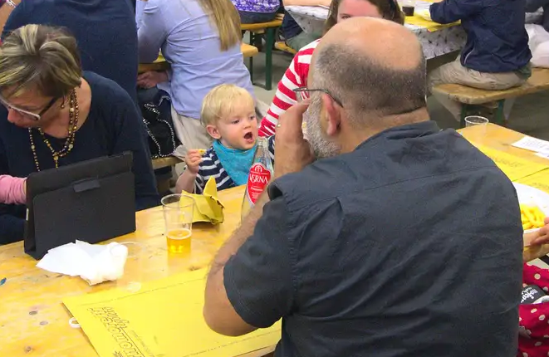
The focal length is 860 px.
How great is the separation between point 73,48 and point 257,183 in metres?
0.78

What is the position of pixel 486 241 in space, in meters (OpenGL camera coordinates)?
(0.37, -0.11, -1.52)

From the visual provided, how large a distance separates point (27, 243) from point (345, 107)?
3.12 feet

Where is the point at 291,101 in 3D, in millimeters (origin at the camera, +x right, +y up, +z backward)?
(59, 257, -2871)

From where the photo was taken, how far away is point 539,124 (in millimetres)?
6047

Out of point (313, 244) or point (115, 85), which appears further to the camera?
point (115, 85)

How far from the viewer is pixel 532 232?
7.47 feet

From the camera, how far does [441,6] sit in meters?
4.95

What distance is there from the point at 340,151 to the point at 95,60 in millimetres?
2266

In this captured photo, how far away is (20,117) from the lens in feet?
8.54

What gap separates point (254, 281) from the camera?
1527 millimetres

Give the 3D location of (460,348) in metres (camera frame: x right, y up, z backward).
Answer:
(0.33, -0.30, -1.52)

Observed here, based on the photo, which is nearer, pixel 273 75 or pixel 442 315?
pixel 442 315

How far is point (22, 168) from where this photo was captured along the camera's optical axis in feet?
9.01

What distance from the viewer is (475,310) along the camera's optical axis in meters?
1.52

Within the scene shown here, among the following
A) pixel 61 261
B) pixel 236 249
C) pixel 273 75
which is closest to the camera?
pixel 236 249

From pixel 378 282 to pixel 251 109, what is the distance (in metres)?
1.70

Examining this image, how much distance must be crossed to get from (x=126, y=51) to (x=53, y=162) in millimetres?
1201

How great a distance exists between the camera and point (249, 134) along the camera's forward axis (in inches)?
122

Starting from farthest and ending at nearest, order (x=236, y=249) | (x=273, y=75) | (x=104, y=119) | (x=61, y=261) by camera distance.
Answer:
(x=273, y=75) → (x=104, y=119) → (x=61, y=261) → (x=236, y=249)

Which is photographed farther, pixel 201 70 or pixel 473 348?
pixel 201 70

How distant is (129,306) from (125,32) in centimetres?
209

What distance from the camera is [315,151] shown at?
178cm
